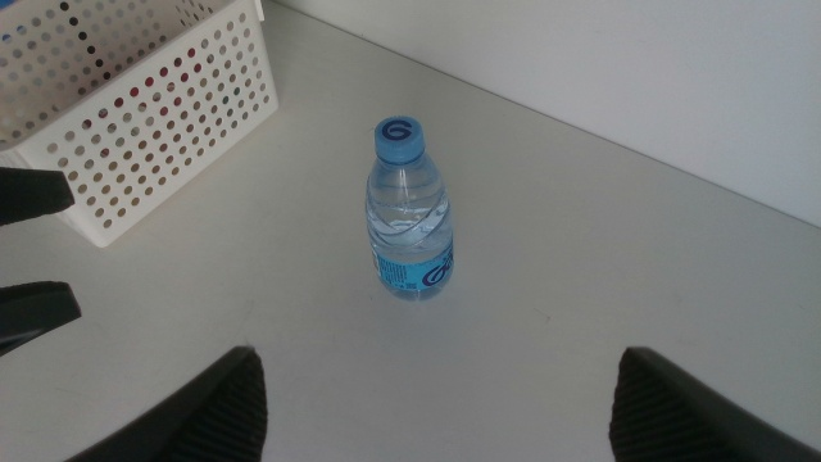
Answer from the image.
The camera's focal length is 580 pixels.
Q: Estimate the camera's range to the bottle. A rough figure will do.
A: 41 cm.
Q: Tell me the width of the bottle in the real world. A rough figure will do.
A: 6 cm.
Q: Camera-to-bin range? A rough figure will do.
A: 50 cm.
Q: What is the direct line distance between the bottle seen at (412, 212) and the bin seen at (143, 116)? A rough figure will do.
A: 26 cm.
